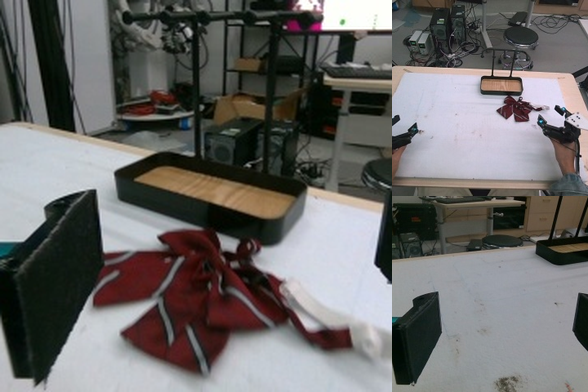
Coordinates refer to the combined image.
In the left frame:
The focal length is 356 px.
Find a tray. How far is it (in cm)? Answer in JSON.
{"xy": [216, 216], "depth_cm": 33.2}
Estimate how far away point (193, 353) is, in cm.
20.8
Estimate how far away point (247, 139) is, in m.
1.751
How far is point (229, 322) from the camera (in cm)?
22.3
